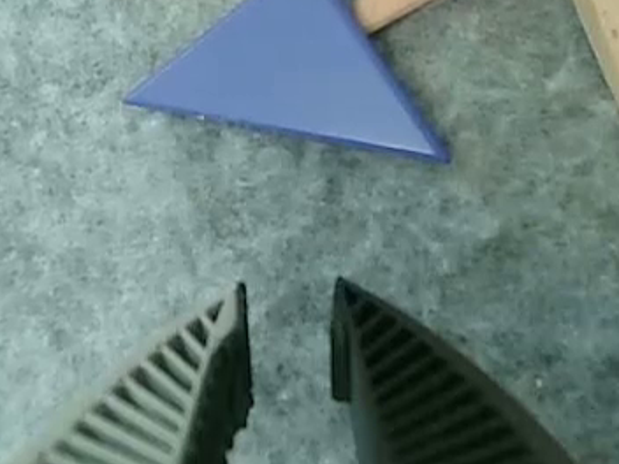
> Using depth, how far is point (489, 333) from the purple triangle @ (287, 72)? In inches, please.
2.5
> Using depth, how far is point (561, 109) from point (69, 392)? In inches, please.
4.4
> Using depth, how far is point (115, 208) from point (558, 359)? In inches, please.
3.6
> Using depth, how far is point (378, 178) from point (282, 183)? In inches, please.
0.8
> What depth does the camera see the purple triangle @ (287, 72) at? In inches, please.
6.0
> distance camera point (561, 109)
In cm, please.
15.3
